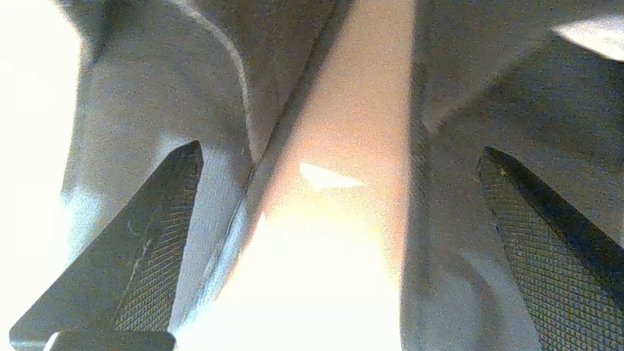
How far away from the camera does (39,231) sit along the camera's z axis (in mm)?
163

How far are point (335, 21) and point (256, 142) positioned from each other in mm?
59

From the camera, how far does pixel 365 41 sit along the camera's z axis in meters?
0.151

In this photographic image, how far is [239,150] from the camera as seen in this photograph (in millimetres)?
153

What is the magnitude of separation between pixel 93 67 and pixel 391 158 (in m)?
0.129

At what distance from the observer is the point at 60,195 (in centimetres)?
16.2

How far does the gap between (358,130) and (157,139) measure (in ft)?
0.267

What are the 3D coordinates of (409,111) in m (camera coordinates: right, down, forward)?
(0.040, -0.026, 0.152)

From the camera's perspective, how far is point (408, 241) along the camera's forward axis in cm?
15.5

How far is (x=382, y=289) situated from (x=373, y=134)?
0.215 ft

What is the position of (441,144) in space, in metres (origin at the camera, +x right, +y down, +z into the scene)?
(0.051, -0.012, 0.146)

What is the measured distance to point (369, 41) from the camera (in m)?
0.151

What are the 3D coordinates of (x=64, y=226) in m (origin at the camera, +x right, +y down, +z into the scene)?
(-0.107, 0.022, 0.161)

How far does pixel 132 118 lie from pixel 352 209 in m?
0.097

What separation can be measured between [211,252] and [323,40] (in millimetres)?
100

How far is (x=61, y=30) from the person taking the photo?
155mm

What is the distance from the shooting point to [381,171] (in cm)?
15.5

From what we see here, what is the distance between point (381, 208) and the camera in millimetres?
156
